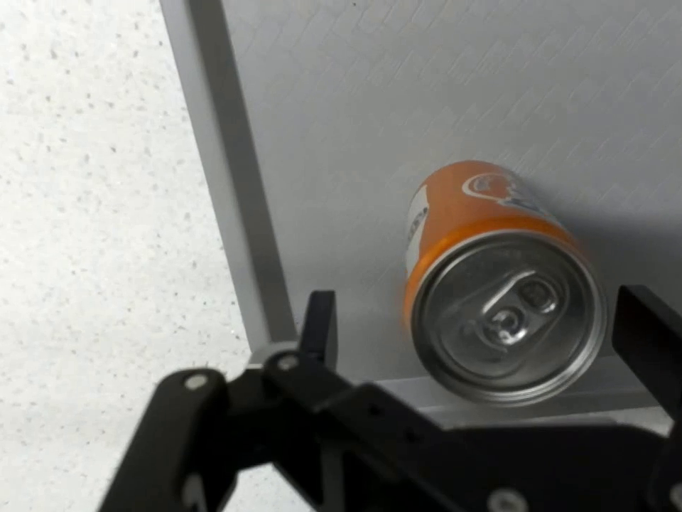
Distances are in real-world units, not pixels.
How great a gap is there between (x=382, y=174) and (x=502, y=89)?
0.06 meters

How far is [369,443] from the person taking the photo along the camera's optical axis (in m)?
0.08

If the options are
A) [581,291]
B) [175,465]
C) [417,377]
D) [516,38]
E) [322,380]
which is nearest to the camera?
[175,465]

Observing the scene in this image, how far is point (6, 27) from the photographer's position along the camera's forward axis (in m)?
0.24

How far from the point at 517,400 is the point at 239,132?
16.1cm

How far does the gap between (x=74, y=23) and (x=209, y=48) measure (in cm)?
6.4

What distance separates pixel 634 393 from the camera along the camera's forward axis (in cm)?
25.4

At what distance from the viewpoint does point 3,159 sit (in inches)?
10.19

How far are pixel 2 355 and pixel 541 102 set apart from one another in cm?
30.5

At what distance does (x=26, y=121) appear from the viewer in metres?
0.25

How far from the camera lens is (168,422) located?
96mm

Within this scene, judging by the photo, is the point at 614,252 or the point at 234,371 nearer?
the point at 614,252

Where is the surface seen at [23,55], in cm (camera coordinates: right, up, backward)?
(-14.1, 9.0, -24.1)

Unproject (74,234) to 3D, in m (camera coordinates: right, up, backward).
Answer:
(-0.131, 0.011, -0.267)

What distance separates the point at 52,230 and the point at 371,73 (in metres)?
0.17

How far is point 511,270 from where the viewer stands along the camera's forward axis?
0.14 metres

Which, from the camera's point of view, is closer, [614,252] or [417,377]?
[614,252]

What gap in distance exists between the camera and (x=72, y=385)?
0.30 m

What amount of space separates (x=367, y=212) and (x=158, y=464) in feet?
0.56

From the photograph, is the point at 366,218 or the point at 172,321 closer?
the point at 366,218

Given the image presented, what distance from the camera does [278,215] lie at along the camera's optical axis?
248 millimetres

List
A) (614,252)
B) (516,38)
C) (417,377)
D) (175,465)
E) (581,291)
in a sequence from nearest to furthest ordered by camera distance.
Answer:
(175,465)
(581,291)
(516,38)
(614,252)
(417,377)

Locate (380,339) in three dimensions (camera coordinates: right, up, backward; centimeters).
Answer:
(2.0, -4.3, -26.4)
